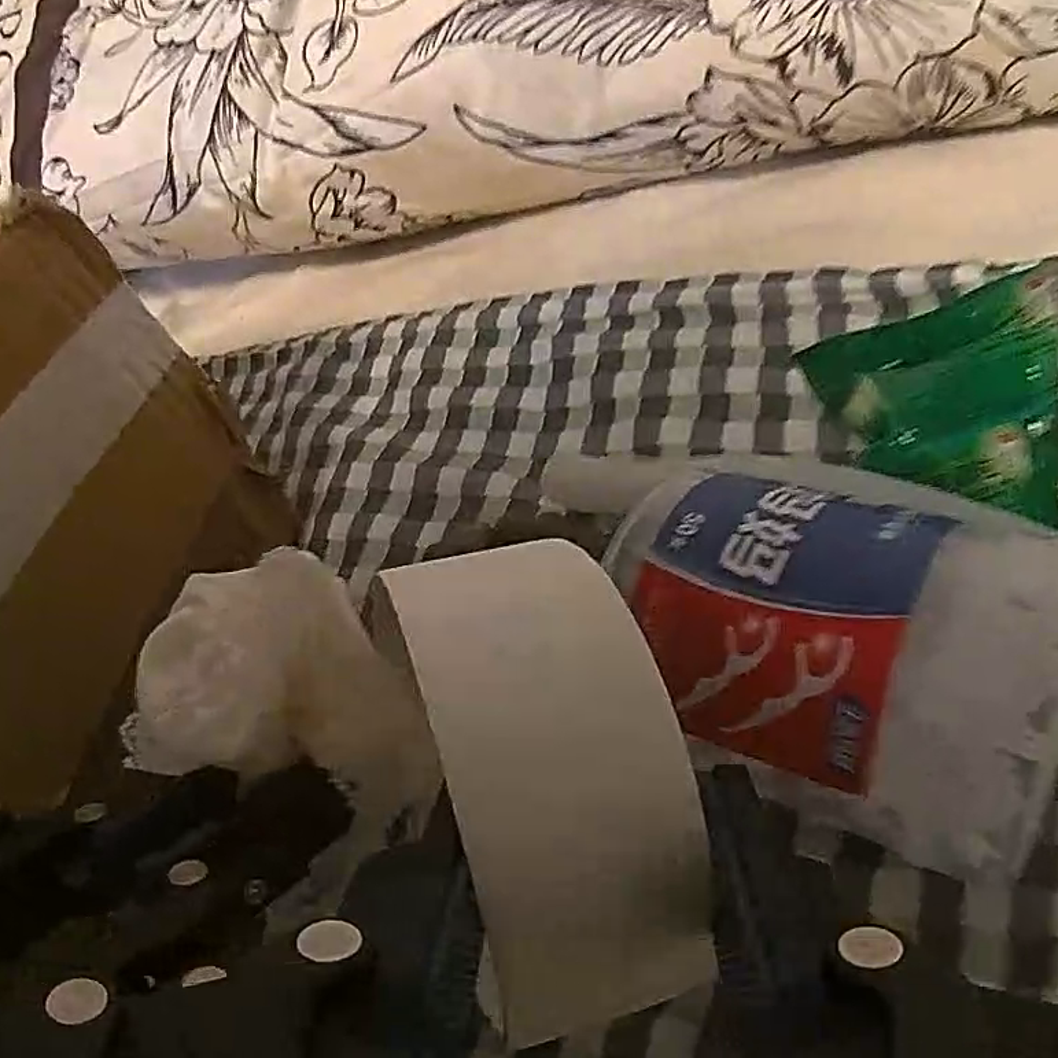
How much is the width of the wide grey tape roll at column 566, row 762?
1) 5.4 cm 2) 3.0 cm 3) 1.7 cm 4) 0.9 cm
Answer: 2)
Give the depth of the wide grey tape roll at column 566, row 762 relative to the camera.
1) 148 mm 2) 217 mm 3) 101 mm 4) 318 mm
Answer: 3)
